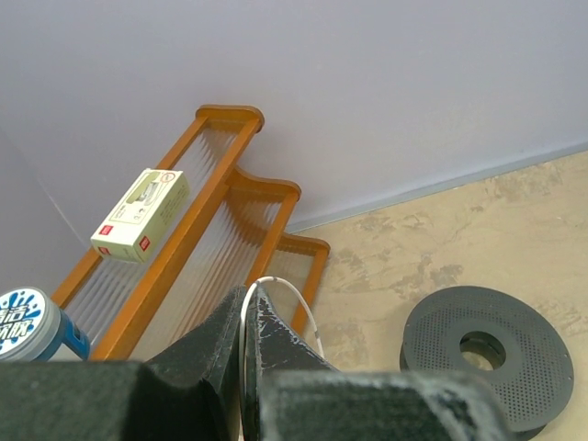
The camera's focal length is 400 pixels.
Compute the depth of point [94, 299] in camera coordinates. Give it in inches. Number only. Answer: 15
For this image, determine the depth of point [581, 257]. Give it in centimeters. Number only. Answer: 68
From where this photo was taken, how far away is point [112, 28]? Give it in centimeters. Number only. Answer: 51
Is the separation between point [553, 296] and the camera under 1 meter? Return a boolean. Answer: True
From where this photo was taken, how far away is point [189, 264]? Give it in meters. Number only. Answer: 0.76
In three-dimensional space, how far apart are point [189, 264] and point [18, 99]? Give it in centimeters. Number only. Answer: 39
